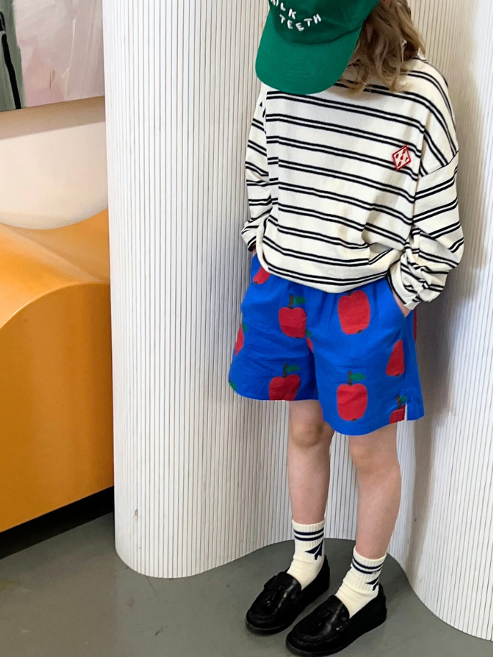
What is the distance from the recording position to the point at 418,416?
1.78 metres

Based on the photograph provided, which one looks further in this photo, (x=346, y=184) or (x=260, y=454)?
(x=260, y=454)

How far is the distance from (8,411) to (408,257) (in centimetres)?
90

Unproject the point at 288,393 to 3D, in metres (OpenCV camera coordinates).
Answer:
(0.08, 0.12, 1.83)

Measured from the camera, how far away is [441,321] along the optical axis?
186cm

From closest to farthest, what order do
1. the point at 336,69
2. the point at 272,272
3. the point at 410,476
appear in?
the point at 336,69 → the point at 272,272 → the point at 410,476

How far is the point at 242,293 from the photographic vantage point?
196 centimetres

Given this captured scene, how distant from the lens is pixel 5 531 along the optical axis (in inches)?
89.4

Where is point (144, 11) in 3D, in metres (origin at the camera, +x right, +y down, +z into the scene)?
(-0.18, -0.55, 1.66)

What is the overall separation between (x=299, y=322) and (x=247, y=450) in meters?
0.46

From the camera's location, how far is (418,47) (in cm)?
155

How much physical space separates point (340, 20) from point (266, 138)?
311mm

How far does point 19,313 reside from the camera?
194 cm

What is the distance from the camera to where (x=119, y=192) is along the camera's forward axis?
6.04 feet

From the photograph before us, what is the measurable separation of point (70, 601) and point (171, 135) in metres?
0.99

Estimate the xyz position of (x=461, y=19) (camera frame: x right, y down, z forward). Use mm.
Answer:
(380, -548, 1660)

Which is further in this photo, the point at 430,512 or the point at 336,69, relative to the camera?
the point at 430,512

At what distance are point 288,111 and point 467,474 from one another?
78 cm

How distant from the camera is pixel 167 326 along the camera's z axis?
190 centimetres

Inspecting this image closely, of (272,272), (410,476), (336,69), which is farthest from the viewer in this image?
(410,476)

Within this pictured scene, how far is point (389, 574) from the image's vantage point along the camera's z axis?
7.00 ft

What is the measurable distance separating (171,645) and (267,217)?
861 millimetres

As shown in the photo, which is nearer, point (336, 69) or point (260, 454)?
point (336, 69)
